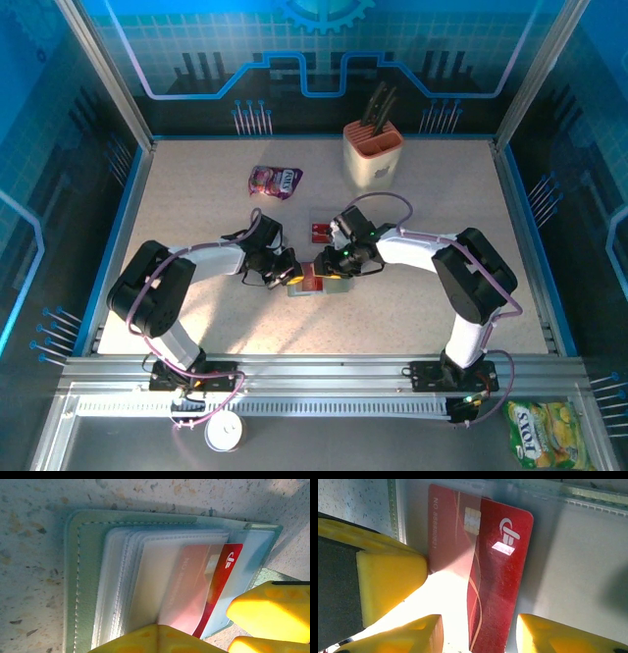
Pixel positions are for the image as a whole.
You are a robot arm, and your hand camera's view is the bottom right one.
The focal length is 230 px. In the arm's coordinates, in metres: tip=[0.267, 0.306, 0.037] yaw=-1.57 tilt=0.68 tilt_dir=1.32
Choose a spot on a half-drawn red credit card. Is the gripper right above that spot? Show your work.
Half-drawn red credit card: pixel (499, 572)
Where the gripper would land: (501, 607)
Offset right in the picture ≈ -0.001 m
Offset up in the picture ≈ 0.017 m
Picture right, in the arm's axes = (cos(yaw), sin(yaw)) = (cos(-1.57), sin(-1.57)) = (0.001, -1.000)
Picture up, in the arm's axes = (-sin(yaw), cos(yaw)) = (1.000, 0.001)
Move = offset right · picture right + offset up · picture up = -0.001 · (0.001, -1.000) + 0.017 · (1.000, 0.001) = (0.017, 0.001) m
Goal = tip + move = (0.267, 0.306) + (0.017, 0.001) = (0.284, 0.307) m
Length of the move = √(0.017² + 0.001²) = 0.017 m
Lined up (within 0.02 m)? 0.017 < 0.02, so yes
